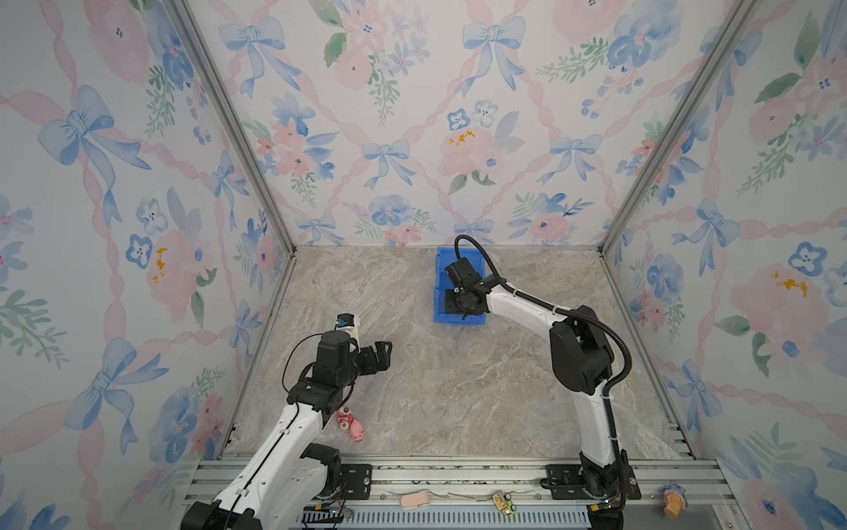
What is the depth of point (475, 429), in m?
0.834
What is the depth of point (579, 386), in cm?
55.6
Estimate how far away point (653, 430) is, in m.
0.833
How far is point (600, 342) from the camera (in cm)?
57.0
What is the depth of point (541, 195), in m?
1.088
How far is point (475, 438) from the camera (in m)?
0.818
